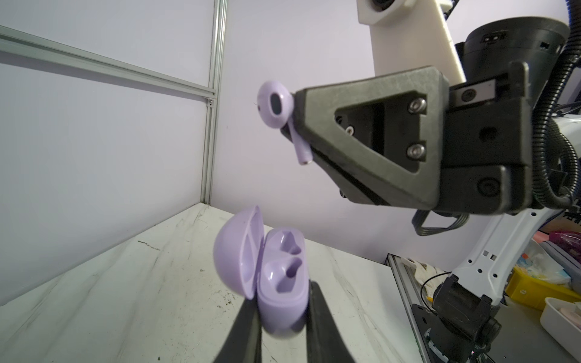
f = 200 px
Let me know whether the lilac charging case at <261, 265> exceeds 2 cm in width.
yep
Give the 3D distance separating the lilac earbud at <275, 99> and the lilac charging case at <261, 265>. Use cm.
around 6.0 cm
